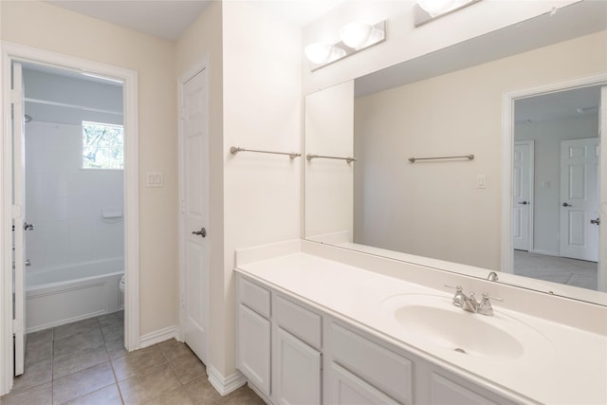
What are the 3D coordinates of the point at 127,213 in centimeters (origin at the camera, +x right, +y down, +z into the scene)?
(-131, 8, 214)

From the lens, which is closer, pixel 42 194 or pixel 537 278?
pixel 537 278

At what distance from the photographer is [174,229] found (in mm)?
2357

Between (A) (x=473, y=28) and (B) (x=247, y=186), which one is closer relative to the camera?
(A) (x=473, y=28)

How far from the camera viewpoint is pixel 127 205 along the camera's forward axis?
2.13 metres

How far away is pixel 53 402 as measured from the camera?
1635 millimetres

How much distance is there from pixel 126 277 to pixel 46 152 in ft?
6.76

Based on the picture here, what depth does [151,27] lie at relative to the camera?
209 centimetres

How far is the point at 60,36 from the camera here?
6.14 feet

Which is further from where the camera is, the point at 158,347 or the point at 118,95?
the point at 118,95

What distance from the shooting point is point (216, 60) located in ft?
5.67

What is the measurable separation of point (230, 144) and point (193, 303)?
48.2 inches

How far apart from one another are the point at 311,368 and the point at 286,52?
1.91 metres

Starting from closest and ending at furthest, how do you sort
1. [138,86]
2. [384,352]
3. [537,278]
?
[384,352] < [537,278] < [138,86]

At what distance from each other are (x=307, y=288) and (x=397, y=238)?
1.97 feet

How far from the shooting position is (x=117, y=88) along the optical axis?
3455mm

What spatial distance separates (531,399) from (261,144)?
1.66m

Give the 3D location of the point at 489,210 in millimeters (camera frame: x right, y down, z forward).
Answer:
(856, 35, 1318)

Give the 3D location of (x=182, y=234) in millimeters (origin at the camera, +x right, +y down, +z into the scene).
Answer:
(-958, 255, 2273)

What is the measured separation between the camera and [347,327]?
108 centimetres

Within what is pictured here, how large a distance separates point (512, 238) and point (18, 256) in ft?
9.18

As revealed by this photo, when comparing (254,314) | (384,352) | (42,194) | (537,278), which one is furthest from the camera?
(42,194)

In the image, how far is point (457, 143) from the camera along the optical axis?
1396 mm
